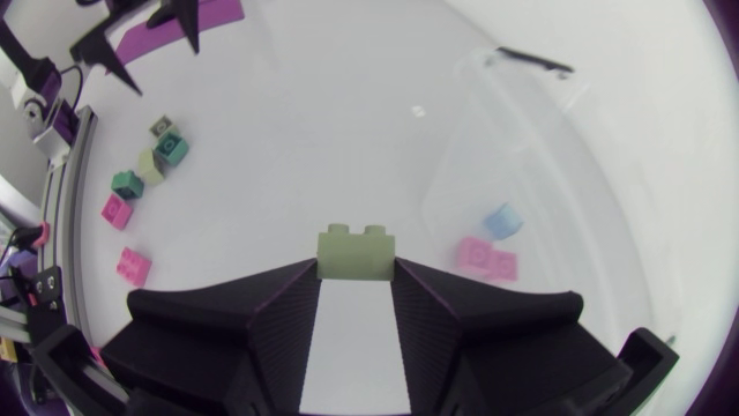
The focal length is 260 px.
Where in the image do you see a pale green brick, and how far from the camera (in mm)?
[355, 253], 100 mm

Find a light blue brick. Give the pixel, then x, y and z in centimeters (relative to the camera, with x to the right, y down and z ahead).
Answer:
[501,220], at (8.8, 1.6, 14.6)

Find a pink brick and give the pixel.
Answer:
(485, 257)

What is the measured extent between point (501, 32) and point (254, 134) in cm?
62.5

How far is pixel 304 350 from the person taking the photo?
7.9 centimetres

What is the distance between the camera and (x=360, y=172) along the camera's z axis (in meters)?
0.286

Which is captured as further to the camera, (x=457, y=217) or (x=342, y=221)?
(x=342, y=221)

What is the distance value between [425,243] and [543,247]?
0.483 feet

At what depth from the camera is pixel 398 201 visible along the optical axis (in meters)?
0.276

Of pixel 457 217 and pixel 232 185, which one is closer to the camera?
pixel 457 217

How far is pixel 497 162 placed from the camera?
5.12 inches

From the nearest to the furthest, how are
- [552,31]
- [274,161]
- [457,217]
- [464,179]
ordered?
[464,179], [457,217], [274,161], [552,31]

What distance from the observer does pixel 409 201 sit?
278mm

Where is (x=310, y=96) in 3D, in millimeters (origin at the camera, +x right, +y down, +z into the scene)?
(-65, -131, 330)

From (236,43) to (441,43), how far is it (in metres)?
0.402

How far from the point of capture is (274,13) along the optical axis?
1.444 ft

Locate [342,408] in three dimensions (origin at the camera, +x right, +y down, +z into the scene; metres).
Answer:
(-0.015, 0.189, 0.175)

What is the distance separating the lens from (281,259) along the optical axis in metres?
0.232

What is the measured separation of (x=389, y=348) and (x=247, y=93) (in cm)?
35.1

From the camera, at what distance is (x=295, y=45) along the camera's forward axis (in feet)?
1.259
